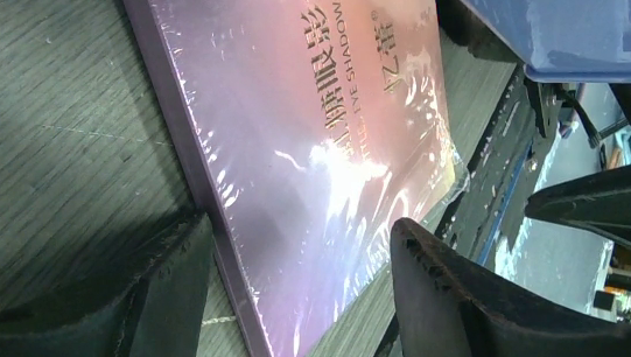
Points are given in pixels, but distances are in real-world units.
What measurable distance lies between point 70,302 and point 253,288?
0.266 ft

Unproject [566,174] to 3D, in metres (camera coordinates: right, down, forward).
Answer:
(0.259, -0.004, 0.524)

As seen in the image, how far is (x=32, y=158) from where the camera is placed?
0.362ft

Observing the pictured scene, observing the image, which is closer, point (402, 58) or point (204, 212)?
point (204, 212)

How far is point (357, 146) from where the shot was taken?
7.54 inches

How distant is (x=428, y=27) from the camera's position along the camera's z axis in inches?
8.93

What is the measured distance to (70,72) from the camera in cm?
11.5

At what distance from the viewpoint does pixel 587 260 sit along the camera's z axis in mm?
672

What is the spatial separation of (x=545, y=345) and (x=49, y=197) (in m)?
0.106

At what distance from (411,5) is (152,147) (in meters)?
0.132

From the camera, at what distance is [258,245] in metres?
0.157

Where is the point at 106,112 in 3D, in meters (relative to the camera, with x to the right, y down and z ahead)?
(-0.052, -0.016, 0.123)

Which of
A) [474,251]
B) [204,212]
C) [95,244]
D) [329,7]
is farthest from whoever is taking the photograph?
[474,251]

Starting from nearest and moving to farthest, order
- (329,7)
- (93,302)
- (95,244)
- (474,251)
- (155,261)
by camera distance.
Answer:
(93,302), (155,261), (95,244), (329,7), (474,251)

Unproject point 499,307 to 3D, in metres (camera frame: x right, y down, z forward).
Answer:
(0.029, 0.020, 0.080)

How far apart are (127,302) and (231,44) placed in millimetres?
81

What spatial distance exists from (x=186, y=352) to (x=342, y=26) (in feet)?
0.387

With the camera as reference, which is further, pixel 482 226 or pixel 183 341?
pixel 482 226

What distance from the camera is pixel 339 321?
0.221 metres

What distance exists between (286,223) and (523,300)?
0.093 m

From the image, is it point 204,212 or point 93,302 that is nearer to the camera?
point 93,302

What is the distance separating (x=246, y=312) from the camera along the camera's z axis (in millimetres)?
162

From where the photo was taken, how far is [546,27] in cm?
8.7
